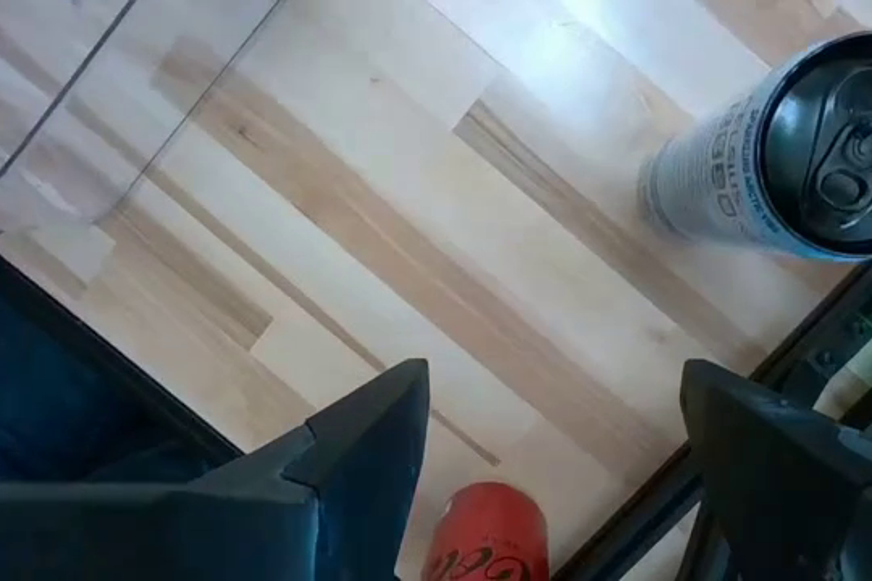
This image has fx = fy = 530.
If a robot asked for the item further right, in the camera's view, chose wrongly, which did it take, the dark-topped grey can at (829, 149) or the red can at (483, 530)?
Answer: the red can
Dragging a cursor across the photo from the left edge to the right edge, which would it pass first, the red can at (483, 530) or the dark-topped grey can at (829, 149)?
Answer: the red can
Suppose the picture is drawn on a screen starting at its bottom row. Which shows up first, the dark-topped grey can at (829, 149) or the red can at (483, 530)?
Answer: the red can
